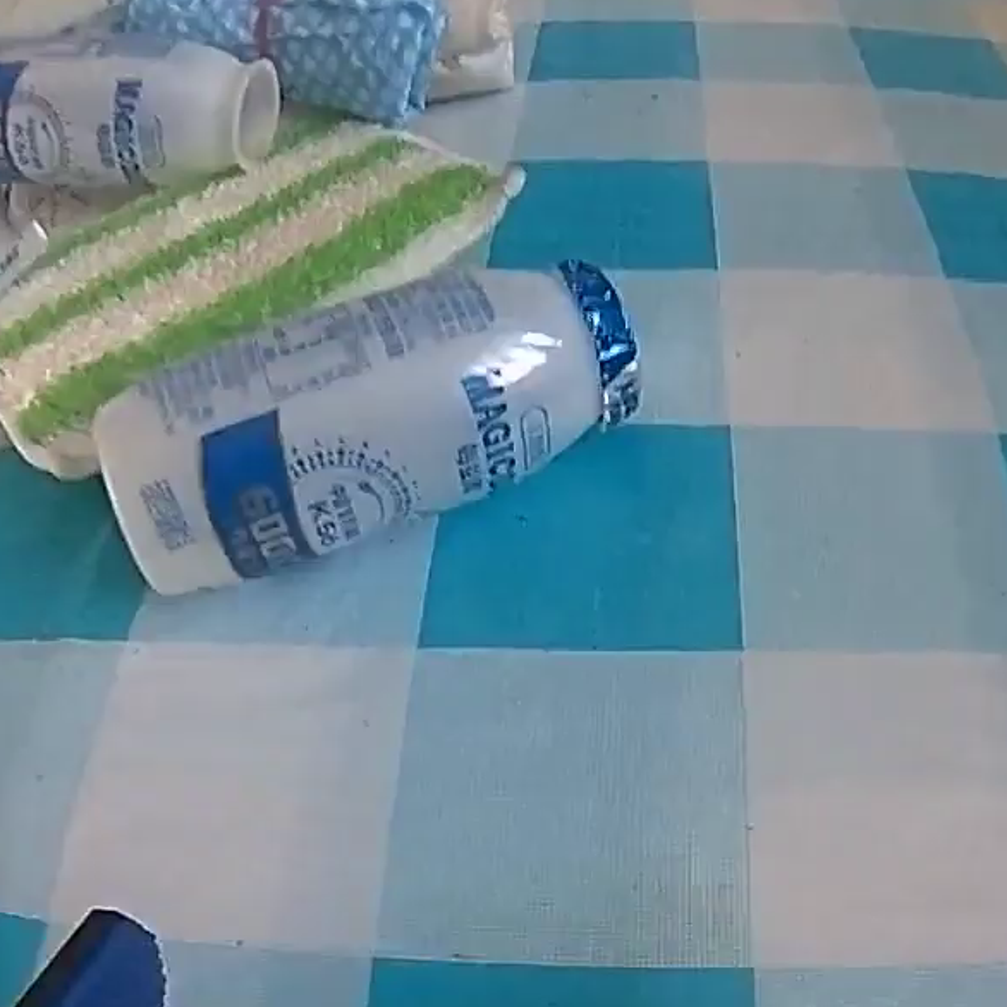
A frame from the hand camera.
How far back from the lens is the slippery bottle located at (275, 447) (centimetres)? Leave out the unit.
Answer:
16.3
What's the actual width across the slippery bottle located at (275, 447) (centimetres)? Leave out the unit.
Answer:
3.8
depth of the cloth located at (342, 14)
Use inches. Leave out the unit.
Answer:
9.0
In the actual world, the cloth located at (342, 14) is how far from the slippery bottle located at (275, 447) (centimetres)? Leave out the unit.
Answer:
14.2
